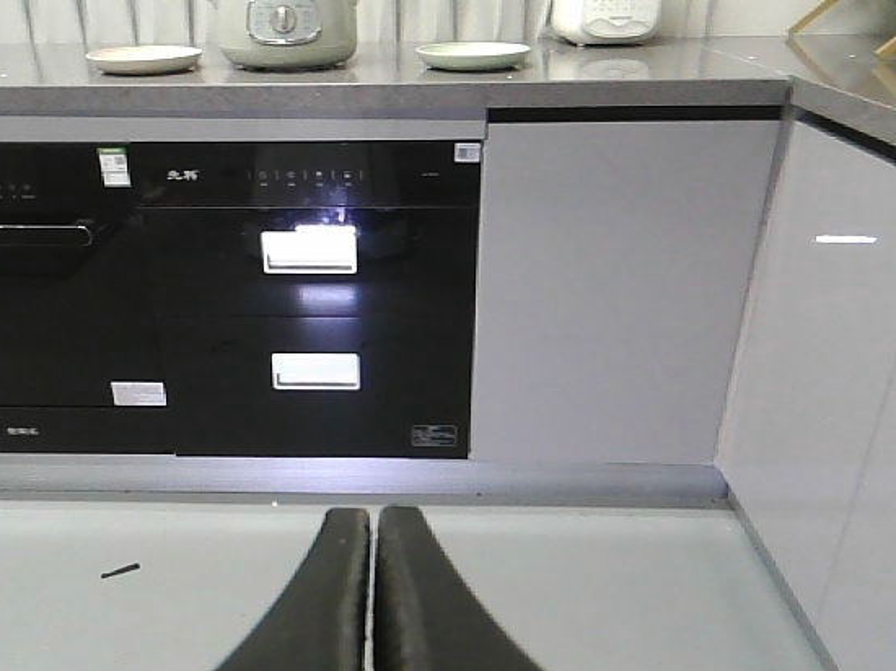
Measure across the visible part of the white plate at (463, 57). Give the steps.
Real size ~ 17.7 cm
Opposite edges: (419, 57), (525, 57)
Size in the image = 525 - 419 = 106 px
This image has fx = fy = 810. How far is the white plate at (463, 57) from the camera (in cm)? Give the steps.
Distance from the camera = focal length * real size / size in the image = 810 * 17.7 / 106 = 135.3 cm
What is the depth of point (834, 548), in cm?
111.2
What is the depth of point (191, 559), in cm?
149.4
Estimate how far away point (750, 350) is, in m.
1.404
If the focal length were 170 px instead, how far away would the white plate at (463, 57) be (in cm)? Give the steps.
Distance from the camera = focal length * real size / size in the image = 170 * 17.7 / 106 = 28.4 cm
